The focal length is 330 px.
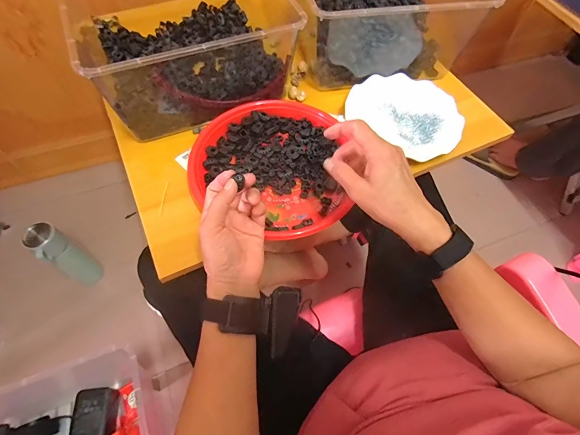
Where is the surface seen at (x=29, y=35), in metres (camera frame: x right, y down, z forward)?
(-0.573, -0.402, 0.735)

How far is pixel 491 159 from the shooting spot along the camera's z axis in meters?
1.15

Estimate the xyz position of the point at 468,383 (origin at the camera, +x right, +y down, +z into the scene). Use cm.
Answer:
(17.8, 16.5, 33.3)

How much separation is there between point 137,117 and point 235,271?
282mm

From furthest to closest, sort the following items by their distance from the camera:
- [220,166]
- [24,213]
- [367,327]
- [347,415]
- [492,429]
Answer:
1. [24,213]
2. [367,327]
3. [220,166]
4. [347,415]
5. [492,429]

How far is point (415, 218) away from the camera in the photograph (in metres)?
0.33

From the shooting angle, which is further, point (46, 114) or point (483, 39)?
point (483, 39)

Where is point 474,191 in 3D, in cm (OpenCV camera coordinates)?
(65.0, -9.3, 116.7)

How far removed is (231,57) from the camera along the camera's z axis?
0.60m

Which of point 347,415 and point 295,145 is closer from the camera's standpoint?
point 347,415

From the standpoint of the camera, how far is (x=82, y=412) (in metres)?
0.55

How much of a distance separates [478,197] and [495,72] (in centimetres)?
71.3

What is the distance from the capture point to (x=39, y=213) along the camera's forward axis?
3.430ft

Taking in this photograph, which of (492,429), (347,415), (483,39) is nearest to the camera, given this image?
(492,429)

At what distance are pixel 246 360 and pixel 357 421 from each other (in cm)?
13.0

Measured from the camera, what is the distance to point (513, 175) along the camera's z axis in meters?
1.13

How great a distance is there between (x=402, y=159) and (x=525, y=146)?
1.01m

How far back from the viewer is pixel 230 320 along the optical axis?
0.33m

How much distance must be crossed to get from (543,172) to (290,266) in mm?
933

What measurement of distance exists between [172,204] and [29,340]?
782 mm

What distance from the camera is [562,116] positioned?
102.2cm

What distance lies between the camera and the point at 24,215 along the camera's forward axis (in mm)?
1023

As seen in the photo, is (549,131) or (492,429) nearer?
(492,429)
